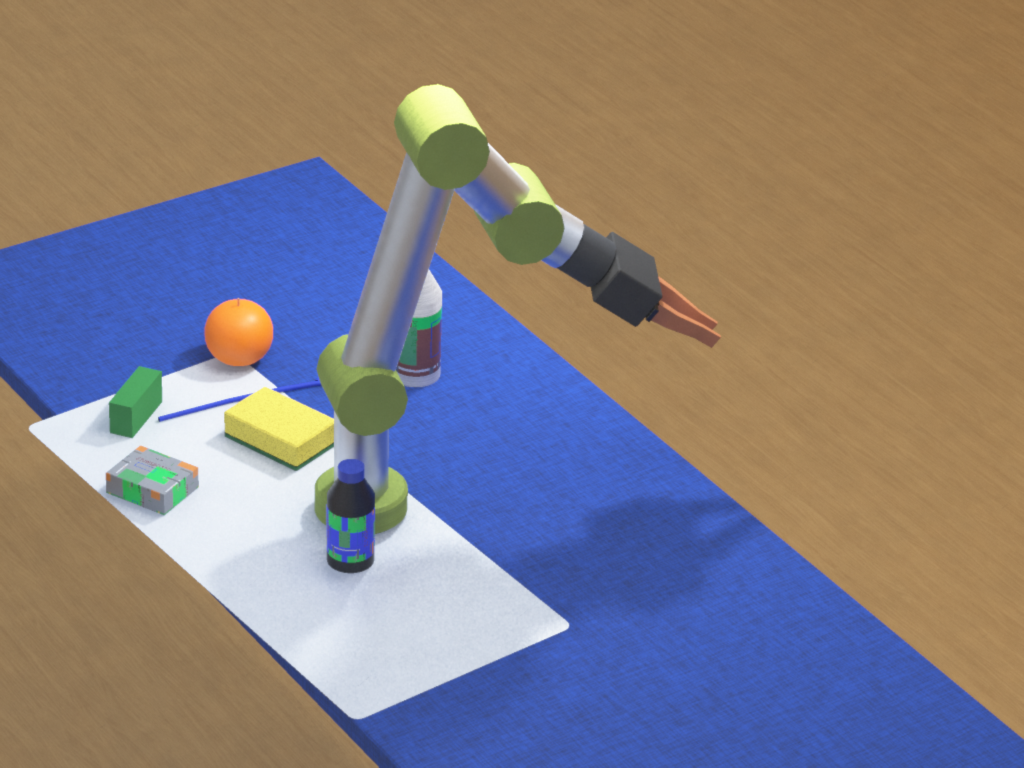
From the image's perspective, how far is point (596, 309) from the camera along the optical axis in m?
6.134

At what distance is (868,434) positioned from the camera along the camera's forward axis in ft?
19.148

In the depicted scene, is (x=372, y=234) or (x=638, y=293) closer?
(x=638, y=293)

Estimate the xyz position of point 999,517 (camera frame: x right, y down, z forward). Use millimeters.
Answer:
(767, 210, 5650)

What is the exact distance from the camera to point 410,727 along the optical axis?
3.808 meters

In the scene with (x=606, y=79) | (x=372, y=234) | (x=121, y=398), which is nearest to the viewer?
(x=121, y=398)

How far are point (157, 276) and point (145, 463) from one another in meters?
0.465

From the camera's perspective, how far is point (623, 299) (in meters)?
4.074

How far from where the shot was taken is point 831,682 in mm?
3896

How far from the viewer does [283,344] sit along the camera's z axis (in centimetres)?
443.3

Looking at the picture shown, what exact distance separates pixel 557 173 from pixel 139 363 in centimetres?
223.0

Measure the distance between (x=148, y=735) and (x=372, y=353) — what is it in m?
1.311

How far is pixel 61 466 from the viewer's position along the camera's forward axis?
18.669ft

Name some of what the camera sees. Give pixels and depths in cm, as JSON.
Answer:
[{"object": "bottle", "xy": [350, 519], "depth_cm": 399.5}, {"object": "sponge", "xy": [279, 428], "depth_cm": 421.1}]

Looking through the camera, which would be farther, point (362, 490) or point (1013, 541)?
point (1013, 541)

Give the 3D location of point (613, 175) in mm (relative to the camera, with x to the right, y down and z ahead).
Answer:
(184, -379, 6522)

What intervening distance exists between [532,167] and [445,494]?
2.425m

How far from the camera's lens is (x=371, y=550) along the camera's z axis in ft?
13.241
